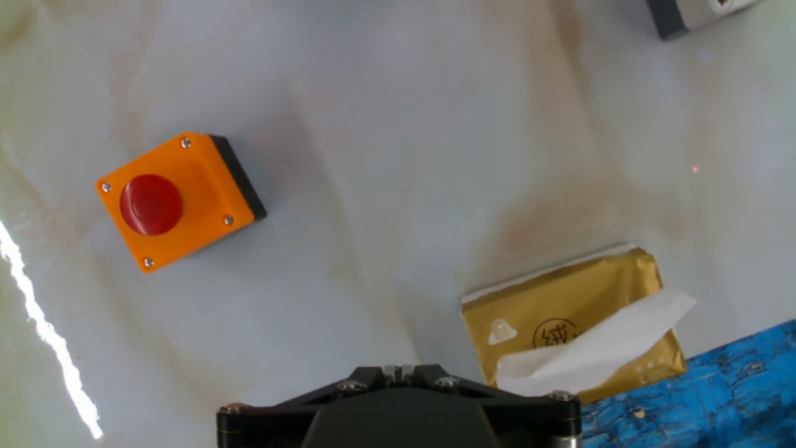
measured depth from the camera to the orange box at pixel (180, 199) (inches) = 15
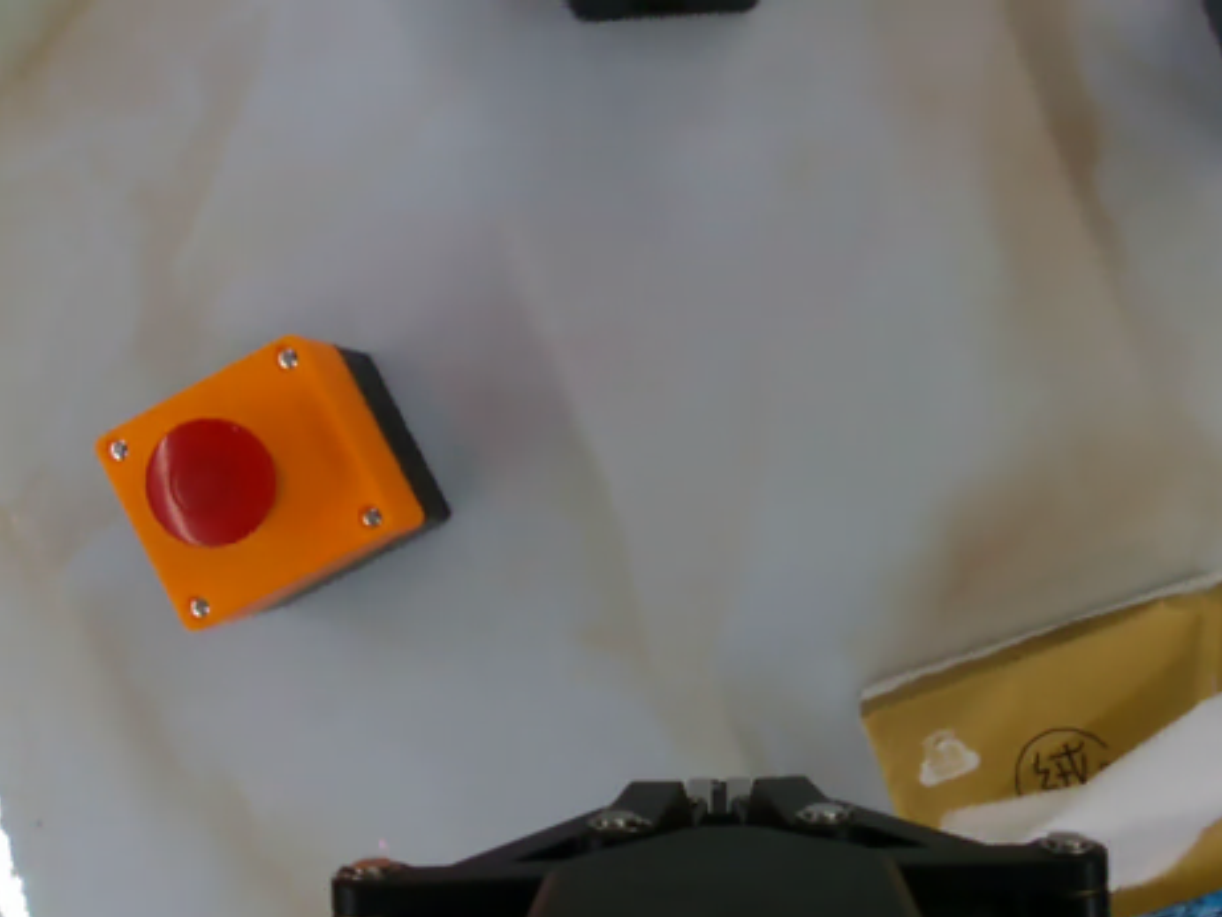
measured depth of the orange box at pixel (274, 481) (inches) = 15
